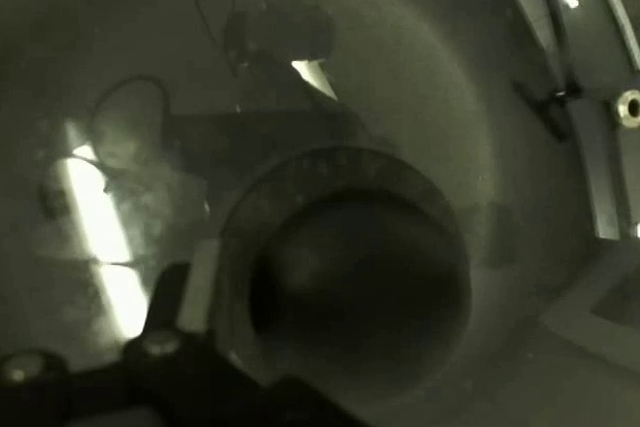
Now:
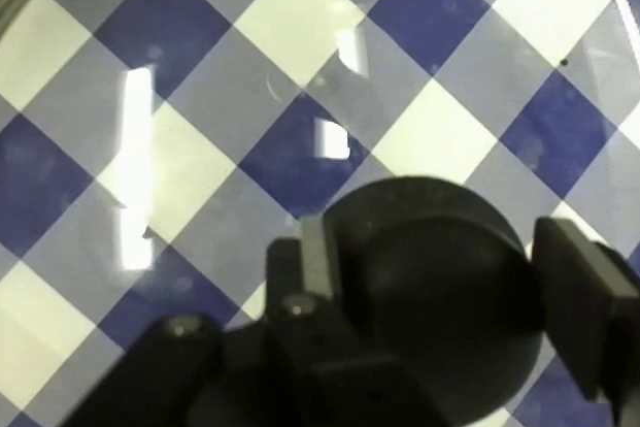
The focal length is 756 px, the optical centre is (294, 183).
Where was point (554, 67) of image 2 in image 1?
out of view
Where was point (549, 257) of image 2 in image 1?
on the gripper
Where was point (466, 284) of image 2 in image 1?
moved
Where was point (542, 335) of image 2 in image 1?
on the gripper
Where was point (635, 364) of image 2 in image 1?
on the gripper
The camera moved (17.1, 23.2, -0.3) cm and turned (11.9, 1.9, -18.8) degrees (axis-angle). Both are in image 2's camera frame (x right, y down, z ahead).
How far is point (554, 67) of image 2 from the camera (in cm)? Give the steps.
In image 1: out of view, so can't triangulate
Depth by eye ~ 33.8 cm
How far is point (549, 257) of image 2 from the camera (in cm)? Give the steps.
In image 1: it moves with the camera, so can't triangulate
Depth by eye ~ 15.7 cm
